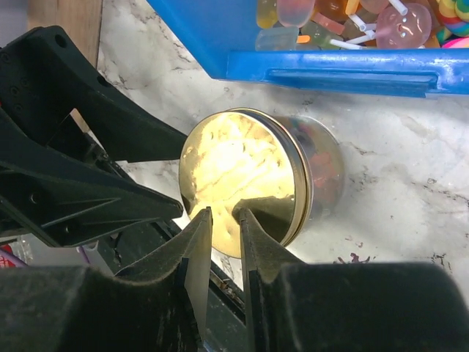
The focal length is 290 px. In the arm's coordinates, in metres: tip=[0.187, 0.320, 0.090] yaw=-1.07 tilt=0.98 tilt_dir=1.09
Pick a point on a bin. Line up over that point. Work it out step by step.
Bin: pixel (217, 29)
Where the gripper would land: (234, 213)
Gap right in the picture ≈ -0.009 m
Gap up in the picture ≈ 0.096 m
Picture right, in the arm's axes = (cos(yaw), sin(yaw)) = (cos(-1.07), sin(-1.07)) = (0.480, -0.877)
Picture up, in the arm's axes = (-sin(yaw), cos(yaw)) = (0.877, 0.480)
Move = gap right × picture right + gap up × picture up = -0.009 × (0.480, -0.877) + 0.096 × (0.877, 0.480) = (0.080, 0.054) m
Target = tip + move = (0.187, 0.320) + (0.080, 0.054) = (0.267, 0.374) m
Distance to move = √(0.080² + 0.054²) = 0.097 m
Lined up before moving (within 0.02 m)? 0.097 ≥ 0.02, so no
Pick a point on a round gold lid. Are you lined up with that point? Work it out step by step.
Round gold lid: pixel (238, 164)
Where the gripper would land: (234, 213)
Gap right in the picture ≈ 0.004 m
Gap up in the picture ≈ 0.026 m
Picture right, in the arm's axes = (cos(yaw), sin(yaw)) = (cos(-1.07), sin(-1.07)) = (0.480, -0.877)
Picture up, in the arm's axes = (-sin(yaw), cos(yaw)) = (0.877, 0.480)
Move = gap right × picture right + gap up × picture up = 0.004 × (0.480, -0.877) + 0.026 × (0.877, 0.480) = (0.025, 0.009) m
Target = tip + move = (0.187, 0.320) + (0.025, 0.009) = (0.212, 0.329) m
Distance to move = √(0.025² + 0.009²) = 0.027 m
Lined up (within 0.02 m)? 0.027 ≥ 0.02, so no
